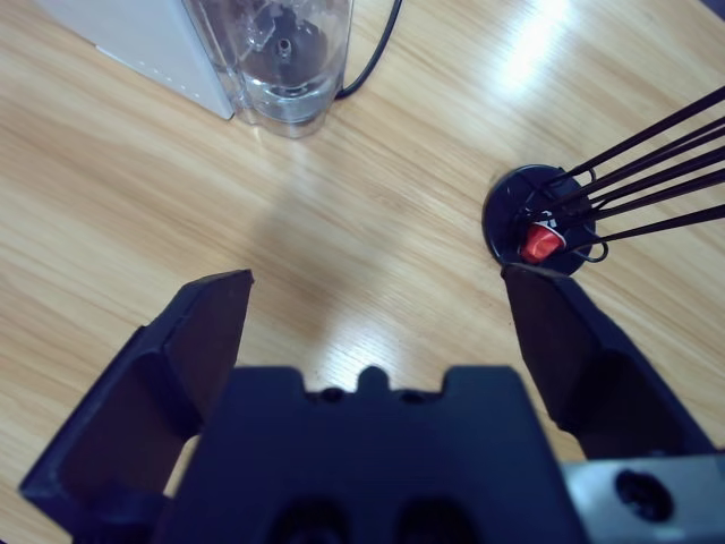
1. What distance separates the spot at pixel (28, 87) from the spot at pixel (484, 291) (centimetres)?
42.1
2. Would you say the spot at pixel (334, 48) lies more than 10 centimeters from where the camera is?
Yes
3. I'd like the distance from the camera to the spot at pixel (391, 185). Measure in centimetres.
30.1
4. How far off is the spot at pixel (602, 26) from whoever took this picture (centimetres)?
34.2
5. Give the range difference of the spot at pixel (672, 23) relative to the spot at pixel (28, 87). Measure in centimetres.
9.9
6. What distance is the spot at pixel (484, 291) from the camera at (centimetres)?
31.0
7. distance camera the spot at pixel (341, 122)
Measure in centimetres.
29.7
